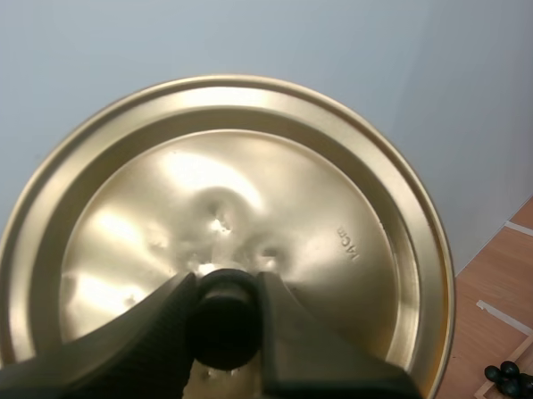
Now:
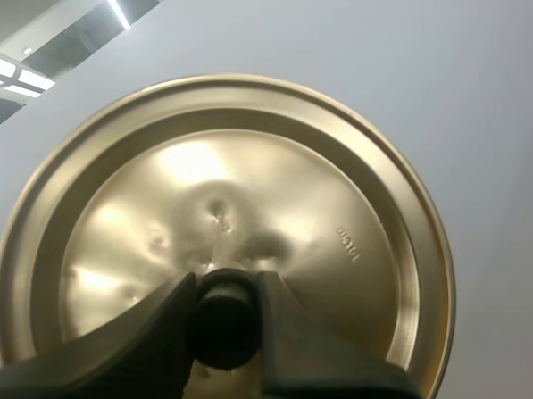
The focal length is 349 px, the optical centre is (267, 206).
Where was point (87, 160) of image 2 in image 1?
moved
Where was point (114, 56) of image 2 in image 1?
out of view
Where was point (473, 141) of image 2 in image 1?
[364, 49]
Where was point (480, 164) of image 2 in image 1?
[371, 77]
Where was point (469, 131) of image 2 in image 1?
[359, 36]
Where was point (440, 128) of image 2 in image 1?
[329, 30]
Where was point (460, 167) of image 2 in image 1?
[350, 78]
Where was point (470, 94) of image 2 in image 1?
out of view
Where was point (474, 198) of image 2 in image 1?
[365, 115]
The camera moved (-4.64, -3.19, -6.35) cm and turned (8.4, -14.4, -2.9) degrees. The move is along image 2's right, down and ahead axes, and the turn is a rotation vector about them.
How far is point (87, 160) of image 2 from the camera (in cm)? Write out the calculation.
In image 1: it moved, so can't triangulate
Depth by eye ≈ 14.4 cm
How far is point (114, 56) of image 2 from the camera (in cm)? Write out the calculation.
In image 1: out of view, so can't triangulate
Depth by eye ≈ 33.5 cm
